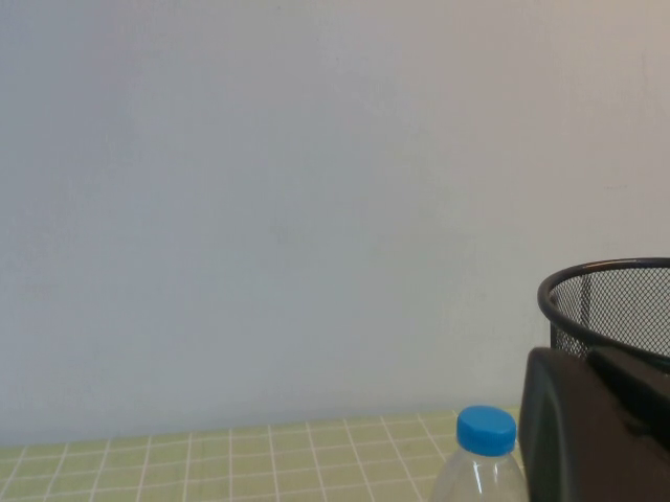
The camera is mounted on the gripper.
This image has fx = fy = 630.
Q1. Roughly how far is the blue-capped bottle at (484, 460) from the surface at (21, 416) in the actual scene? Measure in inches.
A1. Approximately 24.4in.

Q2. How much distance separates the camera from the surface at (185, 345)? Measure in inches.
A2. I'd say 30.3in.

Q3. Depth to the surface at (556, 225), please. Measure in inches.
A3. The depth is 31.4in.

